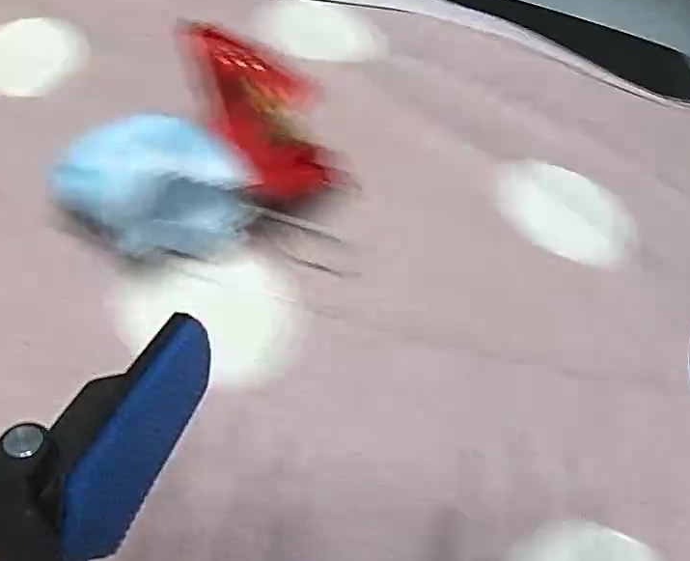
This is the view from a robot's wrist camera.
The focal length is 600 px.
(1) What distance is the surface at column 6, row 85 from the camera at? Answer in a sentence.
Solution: From where the picture was taken, the surface at column 6, row 85 is about 266 mm away.
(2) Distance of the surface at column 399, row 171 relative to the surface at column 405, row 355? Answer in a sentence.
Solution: Measured in 3D, the distance from the surface at column 405, row 355 to the surface at column 399, row 171 is 98 mm.
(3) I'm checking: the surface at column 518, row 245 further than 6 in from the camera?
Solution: Yes
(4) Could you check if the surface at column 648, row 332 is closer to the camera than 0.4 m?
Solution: Yes
